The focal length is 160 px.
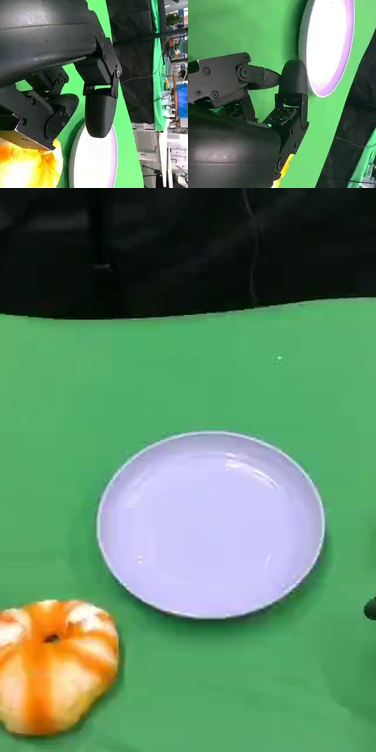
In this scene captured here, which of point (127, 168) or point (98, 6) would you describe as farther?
point (127, 168)

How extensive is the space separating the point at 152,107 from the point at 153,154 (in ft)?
1.732

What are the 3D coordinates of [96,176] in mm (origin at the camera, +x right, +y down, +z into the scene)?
(5, 181, 334)

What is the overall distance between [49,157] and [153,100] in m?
0.932

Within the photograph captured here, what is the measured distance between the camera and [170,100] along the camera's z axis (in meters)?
1.011

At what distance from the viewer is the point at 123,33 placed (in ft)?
2.837

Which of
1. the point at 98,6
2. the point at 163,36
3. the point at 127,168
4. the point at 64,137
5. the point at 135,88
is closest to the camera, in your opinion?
the point at 64,137

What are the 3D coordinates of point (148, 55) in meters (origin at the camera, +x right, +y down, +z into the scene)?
(0.313, -0.222, 0.873)

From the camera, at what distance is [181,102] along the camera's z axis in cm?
104.6

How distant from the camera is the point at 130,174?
0.572 m

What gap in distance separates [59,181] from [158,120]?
0.938 metres

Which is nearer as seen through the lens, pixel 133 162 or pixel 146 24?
pixel 133 162

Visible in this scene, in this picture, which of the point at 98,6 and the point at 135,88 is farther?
the point at 135,88

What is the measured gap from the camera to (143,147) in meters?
1.409

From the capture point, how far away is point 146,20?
2.592ft

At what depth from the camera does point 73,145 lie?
0.264 m

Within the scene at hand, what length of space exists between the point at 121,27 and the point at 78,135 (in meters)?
0.755

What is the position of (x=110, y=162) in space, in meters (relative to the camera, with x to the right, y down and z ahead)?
(0.042, 0.175, 0.387)

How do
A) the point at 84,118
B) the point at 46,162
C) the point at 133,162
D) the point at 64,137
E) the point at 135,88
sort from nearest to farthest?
the point at 46,162, the point at 64,137, the point at 84,118, the point at 133,162, the point at 135,88

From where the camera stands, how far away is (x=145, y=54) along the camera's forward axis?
87.6 cm

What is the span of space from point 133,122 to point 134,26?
0.669 m

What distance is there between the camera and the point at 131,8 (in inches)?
31.04

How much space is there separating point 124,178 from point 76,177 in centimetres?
30.2
